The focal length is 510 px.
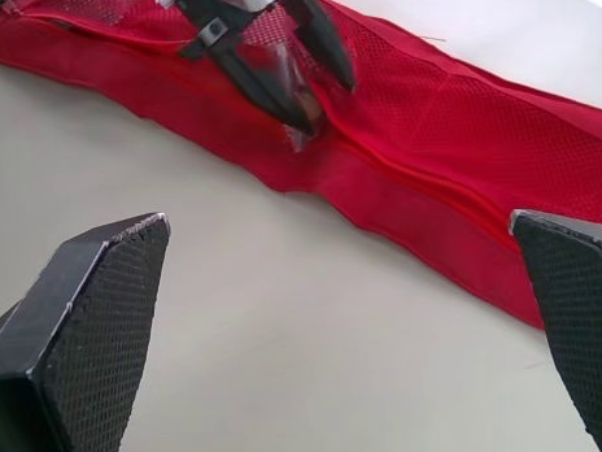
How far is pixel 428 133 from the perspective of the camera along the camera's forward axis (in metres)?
0.313

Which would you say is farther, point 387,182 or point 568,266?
point 387,182

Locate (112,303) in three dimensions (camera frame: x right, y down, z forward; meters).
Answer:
(-0.028, 0.011, 0.074)

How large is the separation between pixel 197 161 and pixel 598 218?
23.3 centimetres

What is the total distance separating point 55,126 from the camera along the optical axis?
1.004ft

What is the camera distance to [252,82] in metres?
0.279

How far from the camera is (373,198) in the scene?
0.275 m

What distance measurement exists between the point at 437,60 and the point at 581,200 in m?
0.137

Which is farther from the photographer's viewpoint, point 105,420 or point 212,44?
point 212,44

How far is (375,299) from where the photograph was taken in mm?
254

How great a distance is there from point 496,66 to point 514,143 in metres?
0.085

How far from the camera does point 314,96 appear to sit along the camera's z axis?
0.312 meters

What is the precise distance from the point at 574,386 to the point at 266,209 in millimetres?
210

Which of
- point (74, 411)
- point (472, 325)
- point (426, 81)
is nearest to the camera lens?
point (74, 411)

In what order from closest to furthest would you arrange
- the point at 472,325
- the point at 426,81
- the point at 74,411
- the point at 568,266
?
the point at 74,411 → the point at 568,266 → the point at 472,325 → the point at 426,81

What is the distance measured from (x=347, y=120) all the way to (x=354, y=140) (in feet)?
0.073

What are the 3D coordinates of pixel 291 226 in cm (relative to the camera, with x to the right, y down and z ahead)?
(-0.6, 0.0, 27.6)

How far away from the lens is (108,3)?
0.352m

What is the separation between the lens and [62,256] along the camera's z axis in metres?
0.074

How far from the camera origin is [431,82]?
0.339 metres

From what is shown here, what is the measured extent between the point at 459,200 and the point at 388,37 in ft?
0.484

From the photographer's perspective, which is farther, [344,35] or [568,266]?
[344,35]

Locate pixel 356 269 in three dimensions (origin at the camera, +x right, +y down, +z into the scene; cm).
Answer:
(2.8, 2.2, 26.3)
